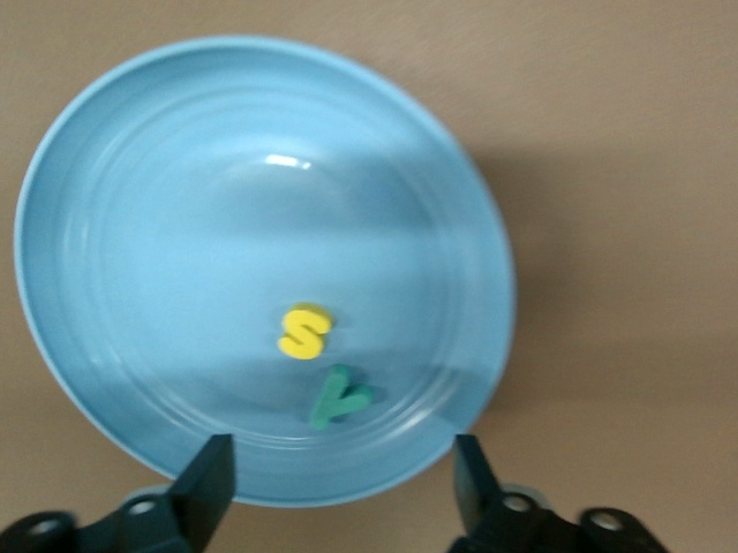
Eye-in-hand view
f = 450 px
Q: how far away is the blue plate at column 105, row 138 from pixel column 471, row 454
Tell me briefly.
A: It comes to 6.8 inches.
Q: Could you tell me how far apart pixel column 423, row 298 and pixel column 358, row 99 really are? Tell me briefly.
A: ~3.3 inches
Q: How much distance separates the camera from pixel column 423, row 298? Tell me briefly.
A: Roughly 7.5 inches.
